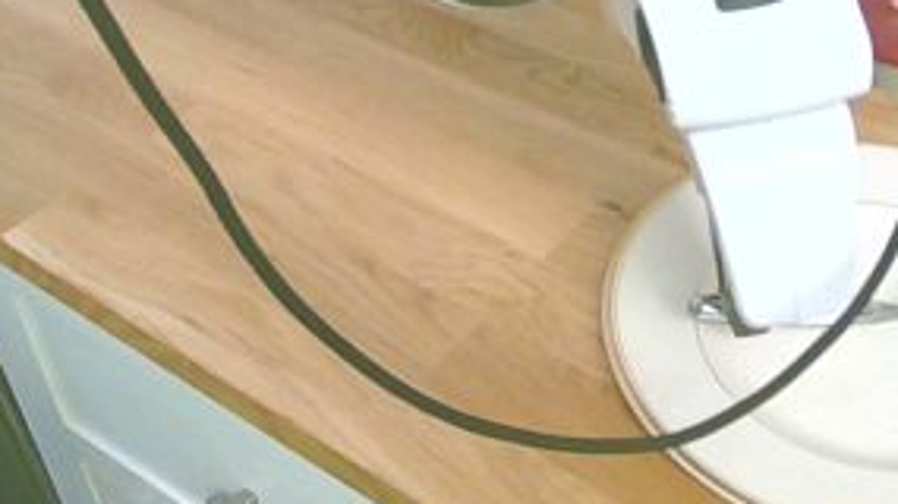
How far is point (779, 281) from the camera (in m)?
0.40
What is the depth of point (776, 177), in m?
0.38
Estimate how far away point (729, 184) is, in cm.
38.1
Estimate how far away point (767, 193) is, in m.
0.38
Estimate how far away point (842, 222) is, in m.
0.39
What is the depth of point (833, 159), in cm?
38.0
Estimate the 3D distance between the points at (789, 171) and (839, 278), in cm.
4.5
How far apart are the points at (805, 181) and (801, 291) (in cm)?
4.2
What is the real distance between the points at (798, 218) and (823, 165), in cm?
1.9
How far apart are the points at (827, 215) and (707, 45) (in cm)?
6.6
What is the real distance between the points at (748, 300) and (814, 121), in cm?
6.4
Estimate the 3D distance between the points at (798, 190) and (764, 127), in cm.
2.2
